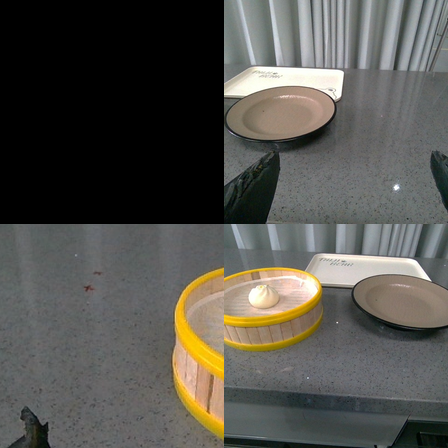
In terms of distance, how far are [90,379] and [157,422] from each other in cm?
8.2

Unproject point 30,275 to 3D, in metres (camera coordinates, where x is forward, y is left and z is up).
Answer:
(0.597, 0.100, 0.077)

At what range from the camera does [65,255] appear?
0.656 m

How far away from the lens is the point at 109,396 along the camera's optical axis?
37.4 centimetres

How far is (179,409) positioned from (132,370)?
6.7 centimetres

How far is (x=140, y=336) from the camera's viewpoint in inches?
17.85

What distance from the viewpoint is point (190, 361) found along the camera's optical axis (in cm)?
32.6

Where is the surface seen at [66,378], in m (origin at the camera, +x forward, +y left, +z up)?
(0.400, 0.038, -0.037)

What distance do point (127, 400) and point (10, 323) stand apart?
180 millimetres

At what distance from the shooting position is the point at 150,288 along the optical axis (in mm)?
553

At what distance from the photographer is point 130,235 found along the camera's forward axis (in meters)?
0.730

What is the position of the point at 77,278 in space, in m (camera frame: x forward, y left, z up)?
(0.586, 0.041, 0.073)

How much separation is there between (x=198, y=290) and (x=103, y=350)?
107 millimetres

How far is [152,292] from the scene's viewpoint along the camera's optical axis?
0.540 meters

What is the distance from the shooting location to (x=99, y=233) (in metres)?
0.742

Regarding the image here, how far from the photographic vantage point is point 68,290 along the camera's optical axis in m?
0.554

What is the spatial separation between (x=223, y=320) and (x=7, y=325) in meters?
0.222

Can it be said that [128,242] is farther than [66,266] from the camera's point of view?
Yes

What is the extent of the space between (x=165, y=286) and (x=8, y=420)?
0.275 metres
